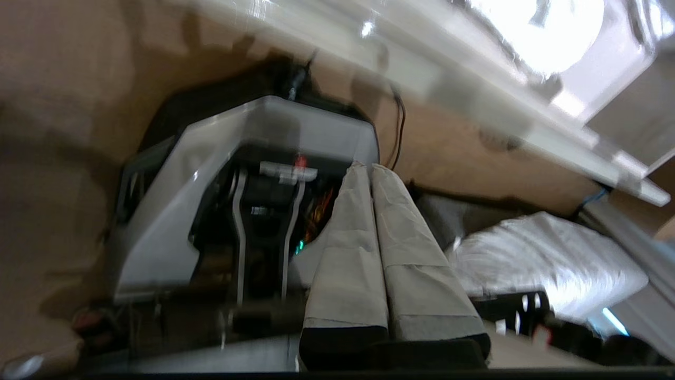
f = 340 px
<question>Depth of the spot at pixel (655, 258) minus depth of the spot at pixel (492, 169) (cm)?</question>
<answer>47</answer>
